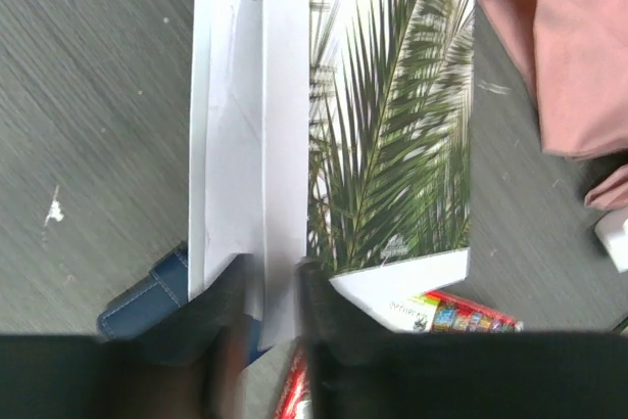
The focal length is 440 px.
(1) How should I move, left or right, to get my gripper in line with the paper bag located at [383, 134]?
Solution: The paper bag located at [383, 134] is positioned to the gripper's right.
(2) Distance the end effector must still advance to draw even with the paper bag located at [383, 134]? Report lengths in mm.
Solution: The fingertips would draw even with the paper bag located at [383, 134] after a forward move of 66 mm.
